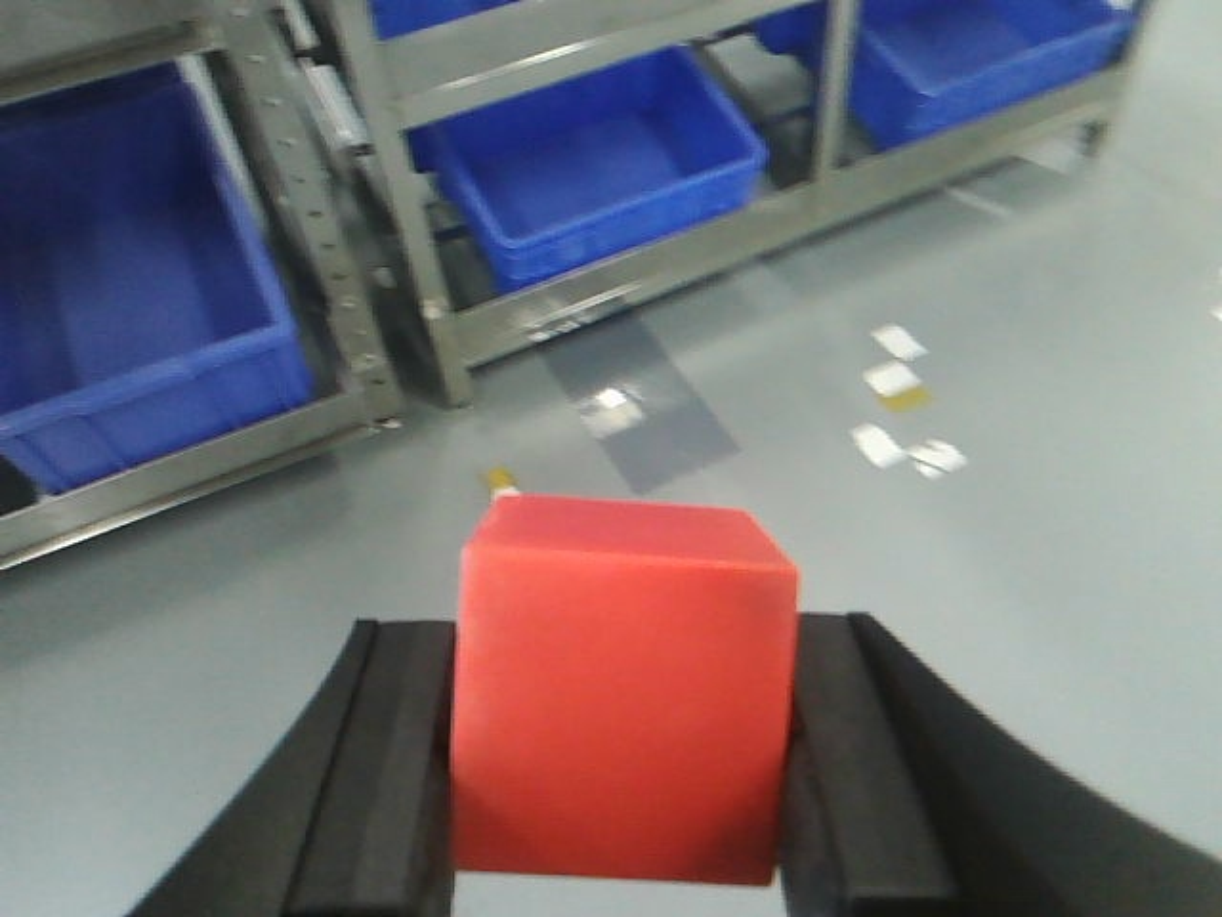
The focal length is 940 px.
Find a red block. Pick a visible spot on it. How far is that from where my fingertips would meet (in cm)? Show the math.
Where the fingertips would meet: at (612, 664), depth ≈ 12.0 cm
Red block: at (631, 629), depth ≈ 10.1 cm
Forward = object depth - fingertip depth = 10.1 - 12.0 = -1.9 cm
Right of the fingertips ≈ 0.2 cm
Down from the fingertips ≈ -0.9 cm
Total distance = √(forward² + right² + down²) = √((-1.9)² + 0.2² + (-0.9)²) = 2.1 cm
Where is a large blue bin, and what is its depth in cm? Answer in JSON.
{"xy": [579, 170], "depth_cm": 145.1}
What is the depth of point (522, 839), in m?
0.099
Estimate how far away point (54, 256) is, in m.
1.557
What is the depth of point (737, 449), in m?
1.250
